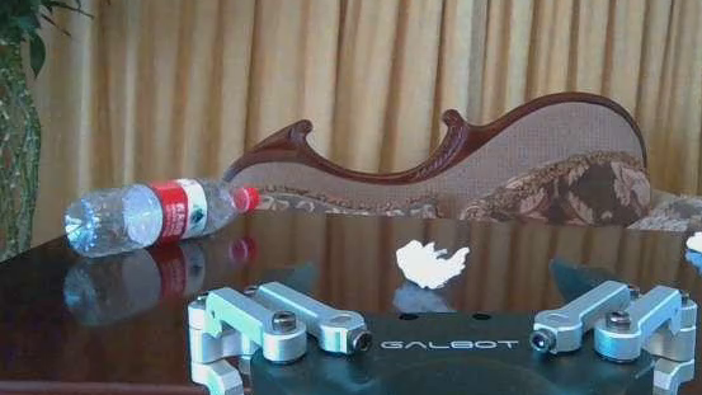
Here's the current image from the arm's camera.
measured distance the small white scrap at column 424, row 264 to the bottle at column 119, row 220 - 28.4 centimetres
true length of the bottle at column 119, row 220 - 20.4 centimetres
the bottle at column 119, row 220 est. width - 5.9 centimetres
